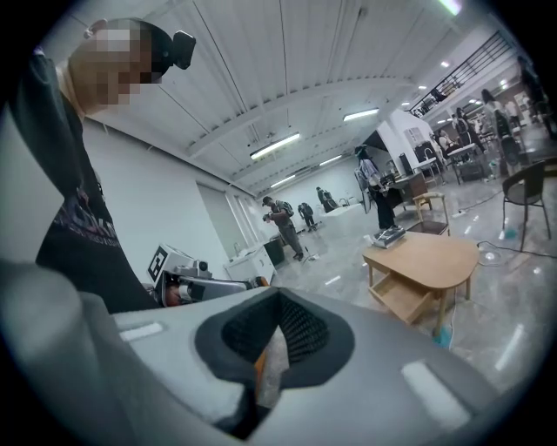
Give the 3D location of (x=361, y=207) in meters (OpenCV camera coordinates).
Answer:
(2.099, -0.377, 3.043)

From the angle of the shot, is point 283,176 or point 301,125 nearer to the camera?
point 301,125

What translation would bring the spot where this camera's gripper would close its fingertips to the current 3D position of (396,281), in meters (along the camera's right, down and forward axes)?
(0.816, 0.359, 0.580)

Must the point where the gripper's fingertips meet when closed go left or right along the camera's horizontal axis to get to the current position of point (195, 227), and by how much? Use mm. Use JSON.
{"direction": "left", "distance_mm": 1229}

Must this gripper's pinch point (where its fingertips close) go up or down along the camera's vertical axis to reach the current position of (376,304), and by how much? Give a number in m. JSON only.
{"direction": "down", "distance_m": 0.700}

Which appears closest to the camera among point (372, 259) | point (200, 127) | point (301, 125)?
point (372, 259)

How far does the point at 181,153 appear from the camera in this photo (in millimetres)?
1724

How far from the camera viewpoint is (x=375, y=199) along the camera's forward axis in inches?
80.27

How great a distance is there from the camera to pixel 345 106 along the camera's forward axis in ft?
7.981

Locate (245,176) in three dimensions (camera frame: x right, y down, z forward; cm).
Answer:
(-101.8, -139.0, 377.9)

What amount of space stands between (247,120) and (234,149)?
3.206 feet

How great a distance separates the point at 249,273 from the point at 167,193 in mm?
1644

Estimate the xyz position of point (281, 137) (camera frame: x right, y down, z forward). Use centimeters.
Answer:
(4.8, -214.9, 297.6)

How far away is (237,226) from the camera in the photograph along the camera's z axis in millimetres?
3570

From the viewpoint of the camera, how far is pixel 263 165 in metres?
3.697

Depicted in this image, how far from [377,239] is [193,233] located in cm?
218.6

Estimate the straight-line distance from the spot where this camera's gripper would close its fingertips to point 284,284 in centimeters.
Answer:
236.4

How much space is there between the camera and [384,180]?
176.8 cm

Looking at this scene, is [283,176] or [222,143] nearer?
[222,143]

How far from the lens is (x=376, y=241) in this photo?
1.048 m

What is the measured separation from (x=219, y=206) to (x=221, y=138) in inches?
64.81

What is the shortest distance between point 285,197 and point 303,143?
2043 millimetres

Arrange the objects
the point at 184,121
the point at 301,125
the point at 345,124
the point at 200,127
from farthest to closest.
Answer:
the point at 345,124 > the point at 301,125 > the point at 200,127 > the point at 184,121

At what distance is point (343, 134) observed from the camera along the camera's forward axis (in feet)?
12.626

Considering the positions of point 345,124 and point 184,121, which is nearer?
point 184,121

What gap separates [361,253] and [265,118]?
2.914 m

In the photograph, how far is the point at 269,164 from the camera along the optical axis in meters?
3.824
